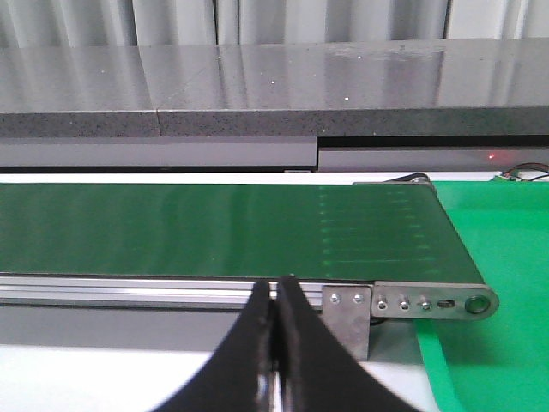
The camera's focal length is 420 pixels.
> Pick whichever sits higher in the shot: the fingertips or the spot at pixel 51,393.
the fingertips
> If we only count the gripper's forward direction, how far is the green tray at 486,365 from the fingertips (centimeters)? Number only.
15.1
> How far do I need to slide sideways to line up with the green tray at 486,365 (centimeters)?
right 15.3
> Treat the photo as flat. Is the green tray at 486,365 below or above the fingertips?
below
